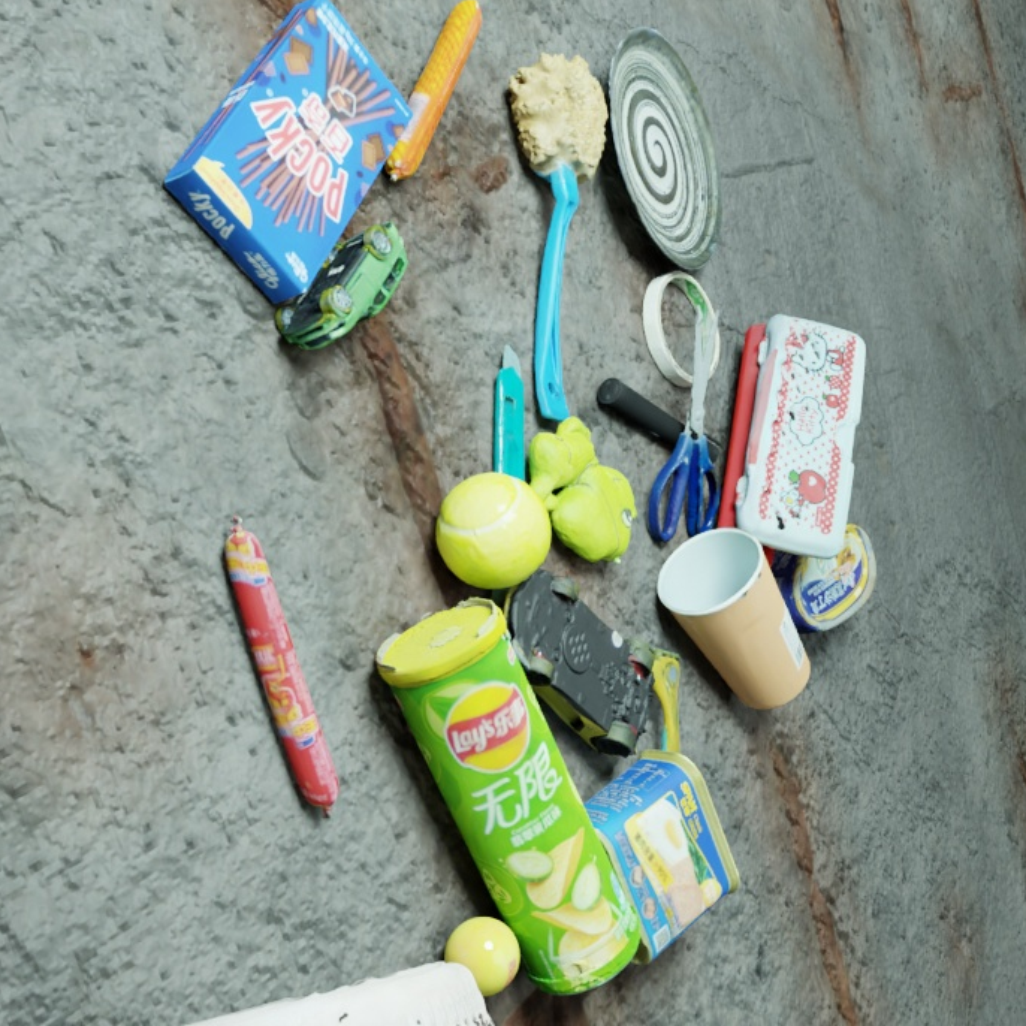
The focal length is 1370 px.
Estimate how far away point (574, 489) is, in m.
0.859
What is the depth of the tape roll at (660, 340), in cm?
102.1
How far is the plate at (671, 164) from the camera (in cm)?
101.3
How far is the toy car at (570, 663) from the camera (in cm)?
83.5
